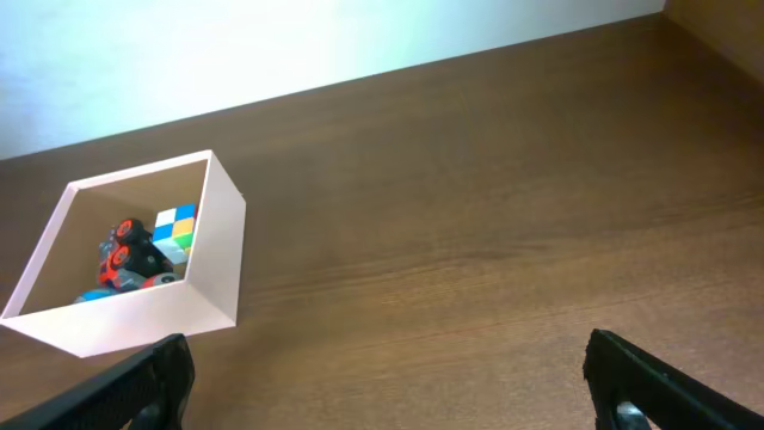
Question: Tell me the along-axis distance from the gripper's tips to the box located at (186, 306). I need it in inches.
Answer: 9.3 in

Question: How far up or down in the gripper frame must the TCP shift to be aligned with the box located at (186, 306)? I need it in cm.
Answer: down by 17.1 cm

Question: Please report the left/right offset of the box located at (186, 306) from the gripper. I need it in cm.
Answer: left by 19.2 cm

